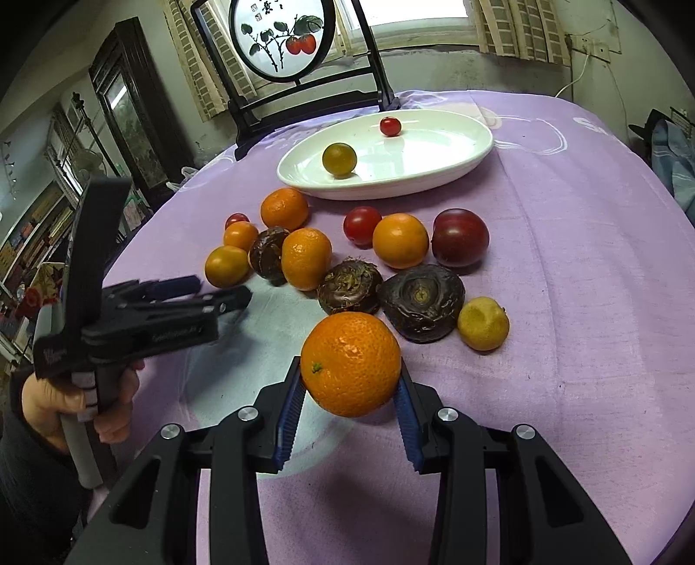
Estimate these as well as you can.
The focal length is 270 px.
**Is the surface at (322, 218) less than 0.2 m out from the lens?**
nope

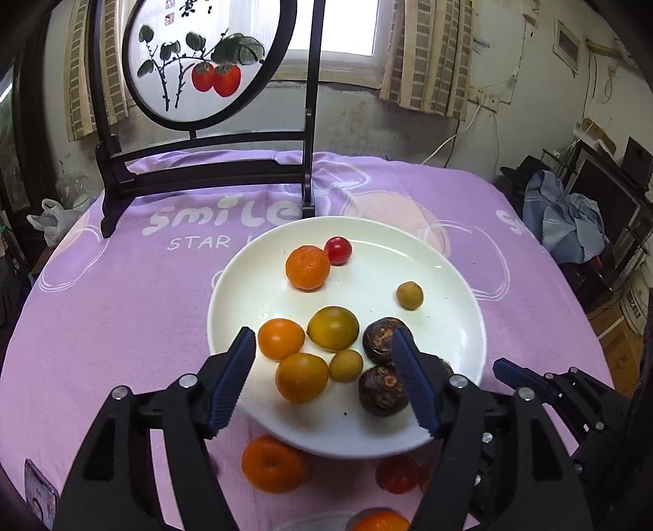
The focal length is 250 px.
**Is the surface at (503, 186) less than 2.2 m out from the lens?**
yep

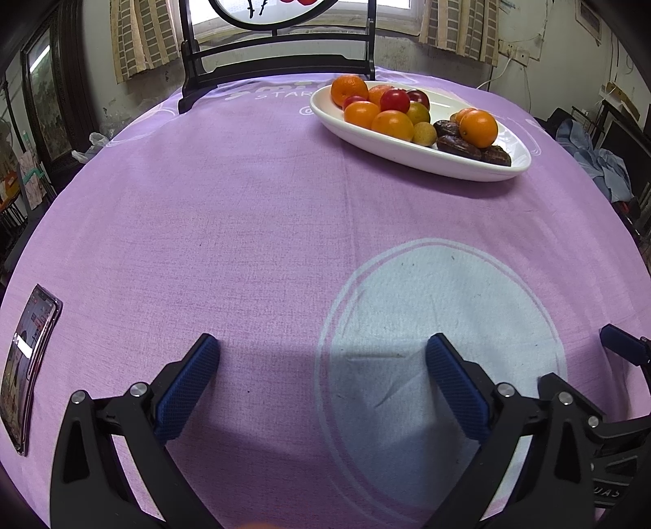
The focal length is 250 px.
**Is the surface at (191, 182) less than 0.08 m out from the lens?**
nope

